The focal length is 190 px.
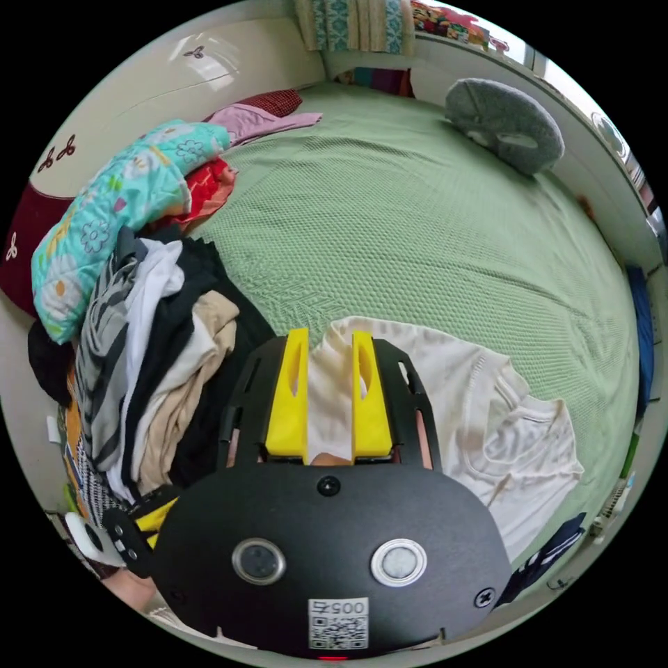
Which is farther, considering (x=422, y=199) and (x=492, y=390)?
(x=422, y=199)

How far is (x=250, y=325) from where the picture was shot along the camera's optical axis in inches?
7.75

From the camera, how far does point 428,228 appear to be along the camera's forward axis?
23.8 centimetres

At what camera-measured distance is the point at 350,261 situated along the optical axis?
23.0 centimetres

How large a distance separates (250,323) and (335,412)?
129mm

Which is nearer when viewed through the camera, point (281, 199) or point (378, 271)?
point (378, 271)

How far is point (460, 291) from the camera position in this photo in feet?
0.686

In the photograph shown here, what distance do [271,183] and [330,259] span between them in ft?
0.779

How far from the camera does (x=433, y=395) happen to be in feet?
0.593

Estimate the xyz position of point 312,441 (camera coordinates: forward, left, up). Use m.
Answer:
(0.175, 0.023, -0.103)

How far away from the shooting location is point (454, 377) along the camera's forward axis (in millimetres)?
181

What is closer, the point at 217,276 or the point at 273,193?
the point at 217,276

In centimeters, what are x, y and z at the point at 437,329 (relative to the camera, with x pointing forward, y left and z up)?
(19.6, -11.1, 0.8)

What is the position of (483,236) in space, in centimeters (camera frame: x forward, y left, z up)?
(23.4, -23.8, 16.1)

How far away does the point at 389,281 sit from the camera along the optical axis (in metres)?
0.218

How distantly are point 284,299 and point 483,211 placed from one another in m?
0.384

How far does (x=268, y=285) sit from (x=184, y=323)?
11.2 centimetres

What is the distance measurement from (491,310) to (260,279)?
0.986ft

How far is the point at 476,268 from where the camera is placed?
21.7cm

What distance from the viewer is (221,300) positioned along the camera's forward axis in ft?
0.611

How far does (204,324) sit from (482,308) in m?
0.313

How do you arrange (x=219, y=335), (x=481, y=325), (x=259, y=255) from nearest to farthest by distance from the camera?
(x=219, y=335) → (x=481, y=325) → (x=259, y=255)

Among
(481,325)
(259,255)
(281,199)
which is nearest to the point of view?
(481,325)
